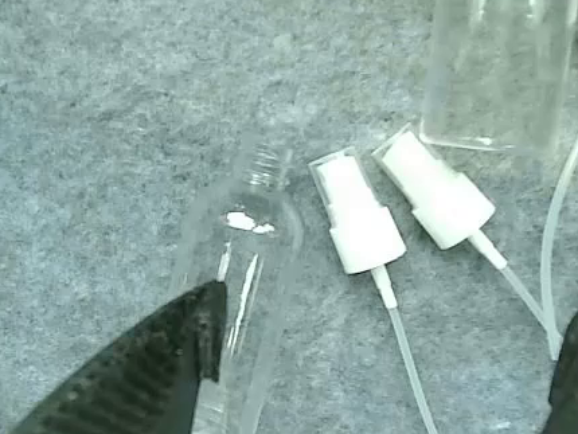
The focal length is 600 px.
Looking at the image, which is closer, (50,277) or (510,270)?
(510,270)

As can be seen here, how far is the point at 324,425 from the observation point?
23.8cm

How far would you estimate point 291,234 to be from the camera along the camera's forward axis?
8.97 inches

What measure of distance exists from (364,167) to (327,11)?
0.058 metres

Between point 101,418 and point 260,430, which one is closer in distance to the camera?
point 101,418

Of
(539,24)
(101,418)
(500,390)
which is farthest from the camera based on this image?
(500,390)

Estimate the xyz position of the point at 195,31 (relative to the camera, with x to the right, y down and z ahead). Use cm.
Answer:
(-3.4, -6.9, 22.0)

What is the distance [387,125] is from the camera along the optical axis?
218mm

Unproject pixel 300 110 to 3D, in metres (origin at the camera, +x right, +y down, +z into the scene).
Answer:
(0.004, -0.039, 0.220)

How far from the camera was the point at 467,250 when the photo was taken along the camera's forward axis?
221 mm

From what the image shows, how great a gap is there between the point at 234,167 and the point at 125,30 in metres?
0.065

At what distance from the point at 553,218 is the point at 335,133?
0.082m

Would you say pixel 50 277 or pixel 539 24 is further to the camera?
pixel 50 277

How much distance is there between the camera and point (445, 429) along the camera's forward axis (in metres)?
0.233

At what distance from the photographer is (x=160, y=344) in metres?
0.106

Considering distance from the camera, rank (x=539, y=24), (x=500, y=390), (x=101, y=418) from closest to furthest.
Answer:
1. (x=101, y=418)
2. (x=539, y=24)
3. (x=500, y=390)

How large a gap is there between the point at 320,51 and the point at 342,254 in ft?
0.240

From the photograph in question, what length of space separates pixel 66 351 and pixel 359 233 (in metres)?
0.129

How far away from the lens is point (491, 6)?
0.208m

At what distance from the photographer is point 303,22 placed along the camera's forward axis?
0.215 metres

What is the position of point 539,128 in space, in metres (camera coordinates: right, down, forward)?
(0.087, -0.031, 0.212)

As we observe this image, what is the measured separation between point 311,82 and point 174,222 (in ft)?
0.244

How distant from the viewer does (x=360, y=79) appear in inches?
8.52
